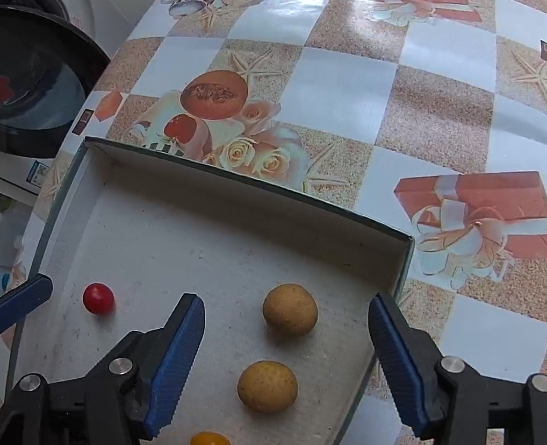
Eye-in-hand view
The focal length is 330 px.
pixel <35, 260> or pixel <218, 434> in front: Pixel <218, 434>
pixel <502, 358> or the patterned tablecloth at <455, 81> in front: Pixel <502, 358>
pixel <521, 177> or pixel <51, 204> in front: Pixel <521, 177>
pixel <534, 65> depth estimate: 159 mm
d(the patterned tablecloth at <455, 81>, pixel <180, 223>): 194 mm
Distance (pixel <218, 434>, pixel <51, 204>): 223 mm
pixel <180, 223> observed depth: 193 mm
